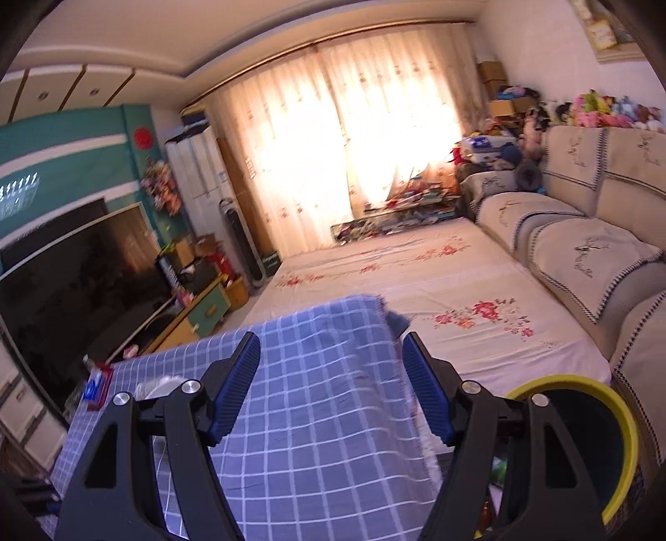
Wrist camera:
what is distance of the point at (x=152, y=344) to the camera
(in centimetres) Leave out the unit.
128.0
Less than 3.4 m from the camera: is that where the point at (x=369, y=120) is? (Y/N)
Y
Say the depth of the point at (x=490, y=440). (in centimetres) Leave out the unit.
4.8
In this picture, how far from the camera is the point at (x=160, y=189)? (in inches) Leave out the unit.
74.5
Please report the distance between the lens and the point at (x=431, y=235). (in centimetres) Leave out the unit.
196.8
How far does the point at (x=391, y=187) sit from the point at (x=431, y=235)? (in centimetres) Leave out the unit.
81.9
